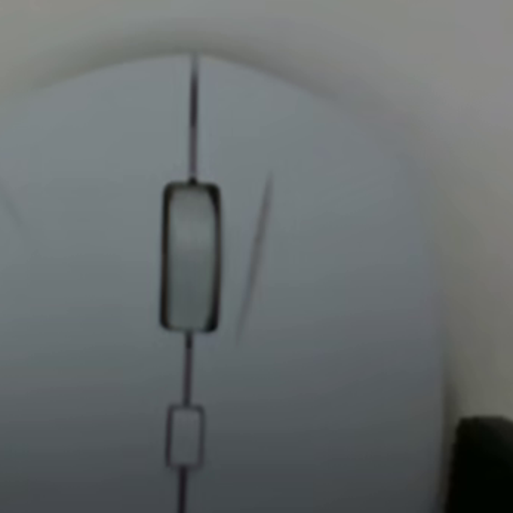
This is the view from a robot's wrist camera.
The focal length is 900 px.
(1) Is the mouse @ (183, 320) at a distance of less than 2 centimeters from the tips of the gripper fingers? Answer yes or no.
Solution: No.
